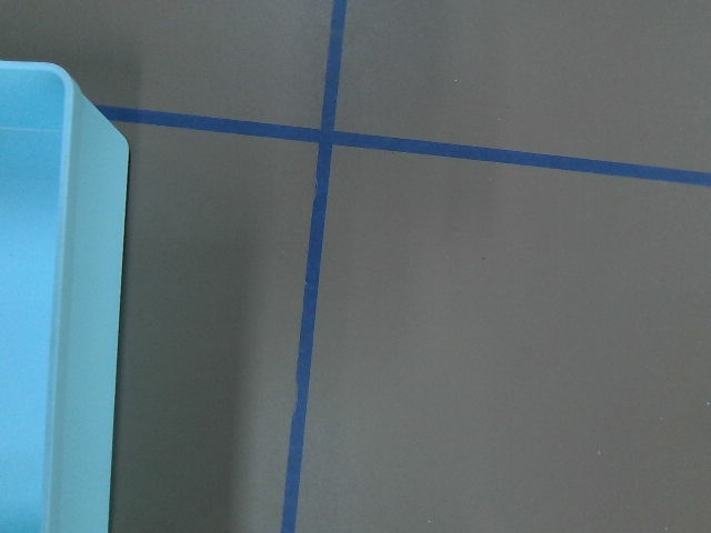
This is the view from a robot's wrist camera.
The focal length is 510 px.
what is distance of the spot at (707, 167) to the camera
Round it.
41 centimetres

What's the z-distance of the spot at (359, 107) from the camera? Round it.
39 centimetres

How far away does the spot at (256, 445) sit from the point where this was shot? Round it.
39 centimetres

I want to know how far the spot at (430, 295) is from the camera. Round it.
40 centimetres

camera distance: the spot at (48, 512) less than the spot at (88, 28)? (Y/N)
Y

